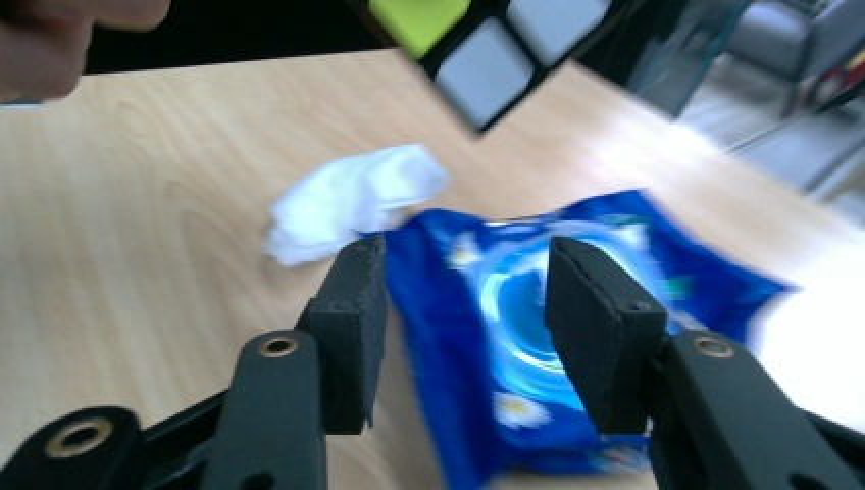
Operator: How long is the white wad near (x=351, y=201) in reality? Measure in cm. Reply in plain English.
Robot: That's around 10.3 centimetres.
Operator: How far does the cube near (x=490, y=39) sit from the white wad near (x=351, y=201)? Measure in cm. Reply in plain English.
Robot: About 13.6 centimetres apart.
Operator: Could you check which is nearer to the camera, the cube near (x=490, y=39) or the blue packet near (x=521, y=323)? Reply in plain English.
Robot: The cube, by the look of it.
